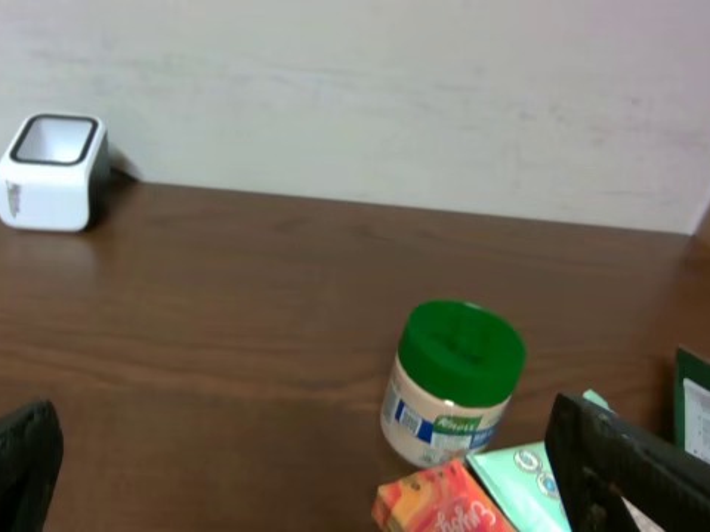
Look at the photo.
The TCP must translate sideways to align with the jar, by 85 millimeters to the right.
The TCP must translate sideways to align with the orange box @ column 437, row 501, by 69 millimeters to the right.
In the gripper's forward direction, the gap from the tips to the orange box measures 94 millimeters.
By my estimate, the jar is 252 millimeters from the camera.
